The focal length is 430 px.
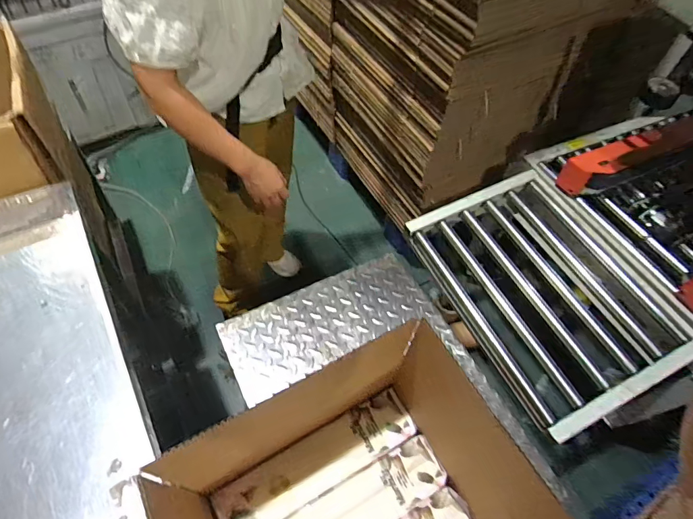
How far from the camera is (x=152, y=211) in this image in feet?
5.304

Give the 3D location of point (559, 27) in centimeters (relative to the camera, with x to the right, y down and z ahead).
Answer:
(52.2, -56.6, 105.0)

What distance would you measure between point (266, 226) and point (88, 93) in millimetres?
902

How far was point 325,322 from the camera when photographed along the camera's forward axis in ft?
3.299

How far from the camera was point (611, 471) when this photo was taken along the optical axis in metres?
1.253

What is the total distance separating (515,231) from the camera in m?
1.099

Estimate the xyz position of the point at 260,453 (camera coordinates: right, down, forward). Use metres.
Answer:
(-0.127, 0.286, 0.631)

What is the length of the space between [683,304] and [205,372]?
129.0 cm

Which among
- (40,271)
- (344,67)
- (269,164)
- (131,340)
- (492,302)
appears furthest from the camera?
(344,67)

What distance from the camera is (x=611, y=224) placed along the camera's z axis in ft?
3.736

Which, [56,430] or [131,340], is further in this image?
[131,340]

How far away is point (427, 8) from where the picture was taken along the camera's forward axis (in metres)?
0.977

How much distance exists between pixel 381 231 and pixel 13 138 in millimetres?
1187

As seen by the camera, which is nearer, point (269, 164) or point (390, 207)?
point (269, 164)

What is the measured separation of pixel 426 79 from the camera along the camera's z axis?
109.7 cm

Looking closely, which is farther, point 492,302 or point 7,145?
point 492,302

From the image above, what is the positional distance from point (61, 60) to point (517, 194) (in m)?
1.629

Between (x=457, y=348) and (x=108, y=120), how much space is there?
1610mm

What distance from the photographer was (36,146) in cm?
73.0

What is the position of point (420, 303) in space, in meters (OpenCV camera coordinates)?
(0.180, 0.108, 1.047)

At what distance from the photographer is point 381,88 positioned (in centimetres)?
128.8

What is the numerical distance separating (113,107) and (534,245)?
1637 millimetres

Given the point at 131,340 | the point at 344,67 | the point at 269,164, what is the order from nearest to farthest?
the point at 269,164
the point at 131,340
the point at 344,67
